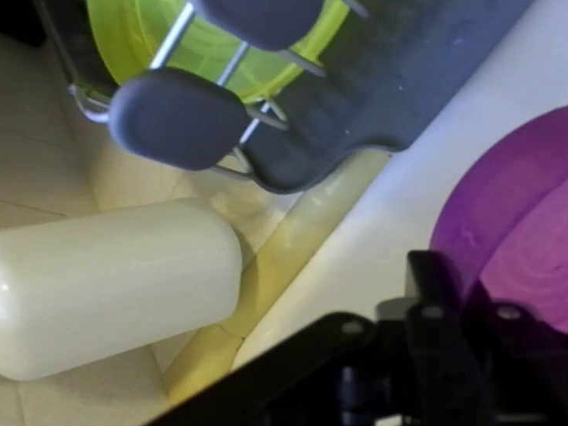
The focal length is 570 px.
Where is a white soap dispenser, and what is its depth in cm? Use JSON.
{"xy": [102, 288], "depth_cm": 29.0}
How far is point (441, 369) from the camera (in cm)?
9.9
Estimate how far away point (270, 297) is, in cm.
36.2
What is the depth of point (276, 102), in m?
0.298
